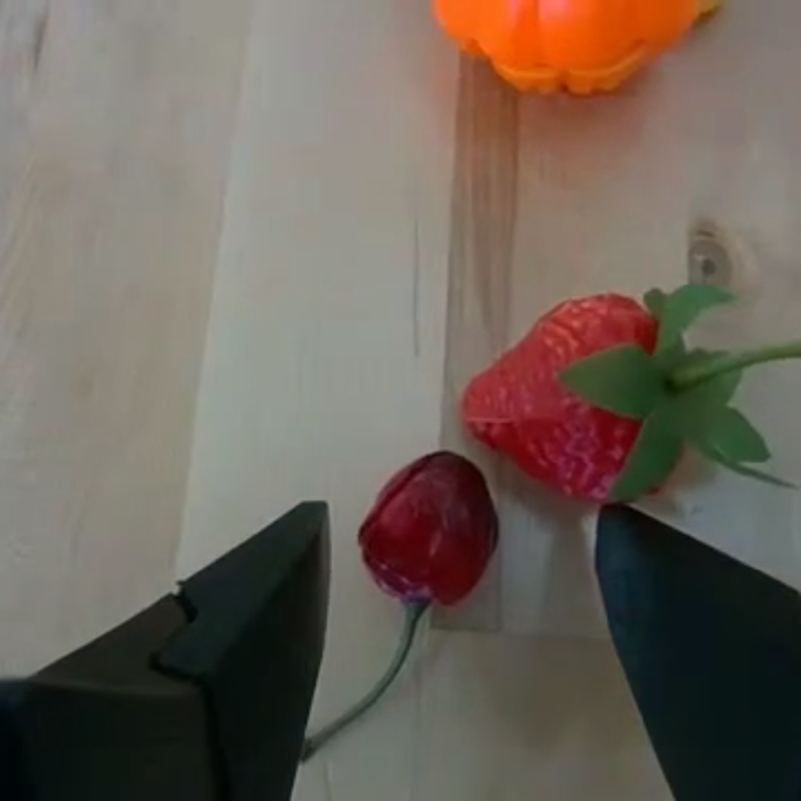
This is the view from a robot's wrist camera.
What distance lies between the thin stem at pixel 417,608 and the tips of the gripper? Tell me briefly. roughly 1.9 centimetres
How far laterally do the gripper fingers have to travel to be aligned with the strawberry at pixel 595,401? Tell me briefly. About 1.7 centimetres to the right.
